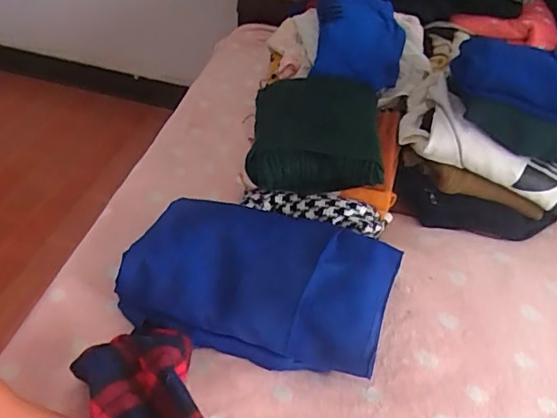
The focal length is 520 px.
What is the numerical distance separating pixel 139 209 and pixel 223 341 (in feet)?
1.056

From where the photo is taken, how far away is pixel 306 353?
59.9 centimetres

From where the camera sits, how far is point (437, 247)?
0.750m

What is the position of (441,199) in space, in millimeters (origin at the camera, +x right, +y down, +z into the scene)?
(248, -14, 785)

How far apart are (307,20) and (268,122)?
0.271 m

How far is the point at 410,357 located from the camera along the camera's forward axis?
646mm

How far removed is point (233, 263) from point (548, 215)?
484mm

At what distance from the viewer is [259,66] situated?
1.163 metres

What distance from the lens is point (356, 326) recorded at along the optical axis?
572mm

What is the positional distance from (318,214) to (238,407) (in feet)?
0.938

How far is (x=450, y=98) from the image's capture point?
77.5 centimetres

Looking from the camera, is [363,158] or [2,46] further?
[2,46]

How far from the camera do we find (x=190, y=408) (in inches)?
21.46

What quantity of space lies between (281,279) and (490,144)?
369 millimetres

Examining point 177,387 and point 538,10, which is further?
point 538,10

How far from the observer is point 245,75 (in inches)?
46.27

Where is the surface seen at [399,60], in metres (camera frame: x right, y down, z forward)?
(0.205, -0.251, 0.871)

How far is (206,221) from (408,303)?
0.303 metres

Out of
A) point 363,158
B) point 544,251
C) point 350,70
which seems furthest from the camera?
point 350,70

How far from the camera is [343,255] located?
0.647m

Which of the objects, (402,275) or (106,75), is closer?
(402,275)

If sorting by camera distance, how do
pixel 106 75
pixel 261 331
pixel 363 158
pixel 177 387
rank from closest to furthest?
pixel 177 387 < pixel 261 331 < pixel 363 158 < pixel 106 75

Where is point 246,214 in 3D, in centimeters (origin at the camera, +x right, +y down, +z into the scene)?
(-4.8, 0.8, 75.5)
